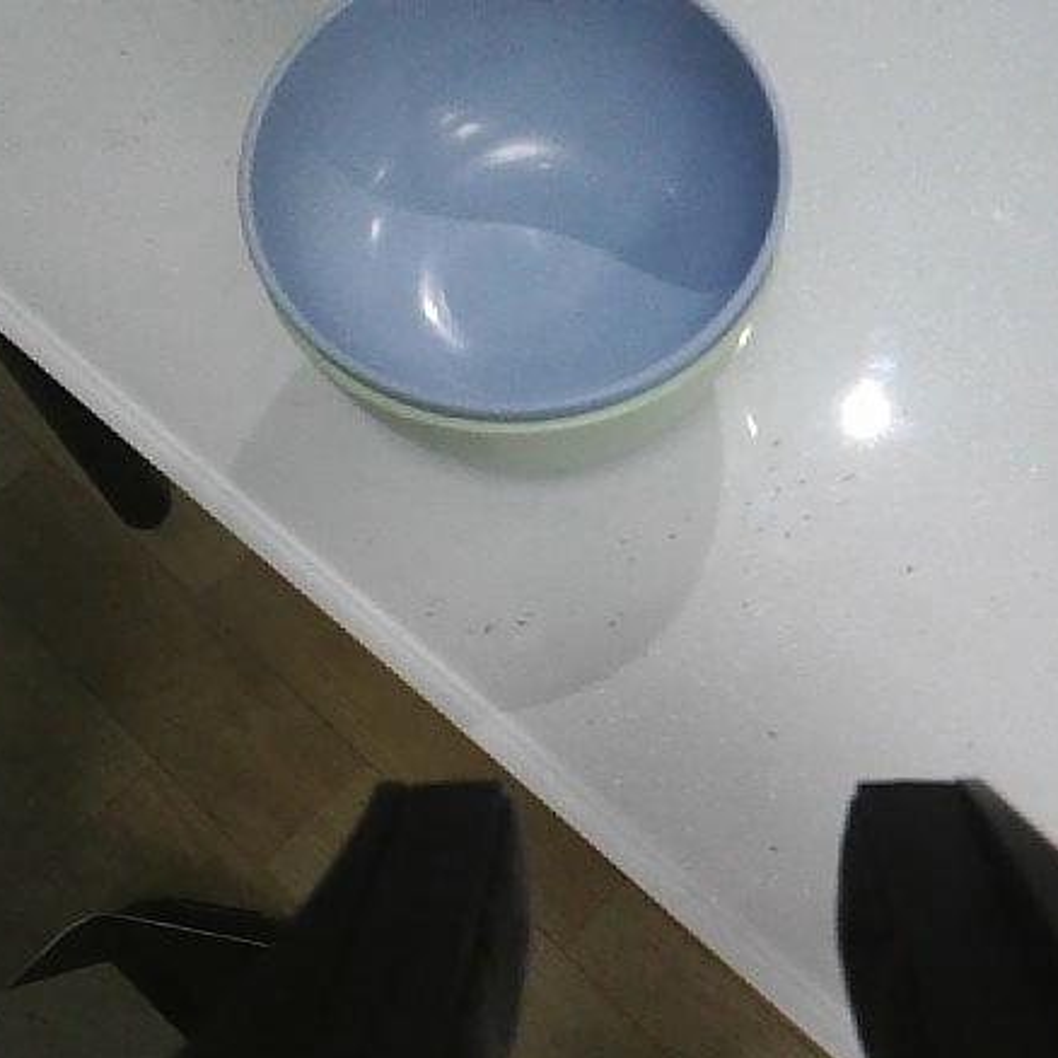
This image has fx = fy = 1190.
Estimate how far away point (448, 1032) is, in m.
0.078
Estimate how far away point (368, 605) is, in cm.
32.7
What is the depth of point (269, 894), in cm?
105.5
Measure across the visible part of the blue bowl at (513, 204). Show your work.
Real size ~ 13.3 cm
Edges: (242, 211), (781, 211)
Size in the image = 781 - 242 = 539 px
